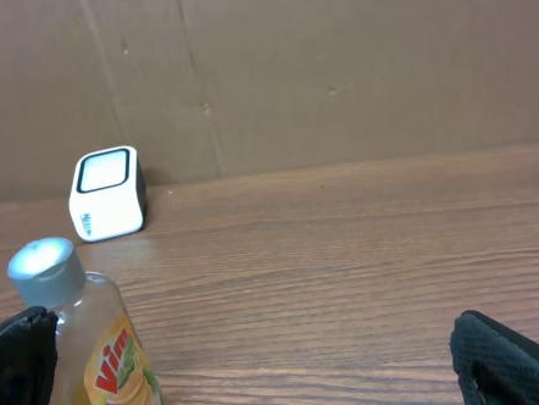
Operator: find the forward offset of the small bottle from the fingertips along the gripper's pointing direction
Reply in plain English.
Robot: 7.7 centimeters from the fingertips.
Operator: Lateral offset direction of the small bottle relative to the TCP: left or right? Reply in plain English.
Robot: For the small bottle, it's left.
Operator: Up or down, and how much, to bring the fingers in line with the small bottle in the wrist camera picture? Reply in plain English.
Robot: 10.5 centimeters down relative to the gripper axis.
